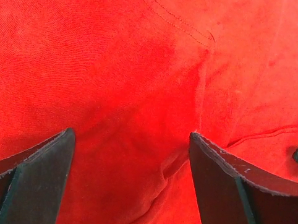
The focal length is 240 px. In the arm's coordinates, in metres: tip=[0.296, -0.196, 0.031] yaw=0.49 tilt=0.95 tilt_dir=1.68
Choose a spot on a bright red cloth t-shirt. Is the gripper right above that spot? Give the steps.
Bright red cloth t-shirt: pixel (98, 51)
Where the gripper would land: (121, 134)
Offset right in the image ≈ -0.017 m
Offset up in the image ≈ 0.052 m
Image right, in the arm's axes = (cos(yaw), sin(yaw)) = (cos(0.49), sin(0.49)) = (0.882, 0.471)
Image up, in the arm's axes = (-sin(yaw), cos(yaw)) = (-0.471, 0.882)
Move = offset right · image right + offset up · image up = -0.017 · (0.882, 0.471) + 0.052 · (-0.471, 0.882) = (-0.039, 0.038) m
New position = tip + move = (0.296, -0.196) + (-0.039, 0.038) = (0.257, -0.158) m
Distance to move = √((-0.039)² + 0.038²) = 0.054 m
Lined up (within 0.02 m)? 0.054 ≥ 0.02, so no
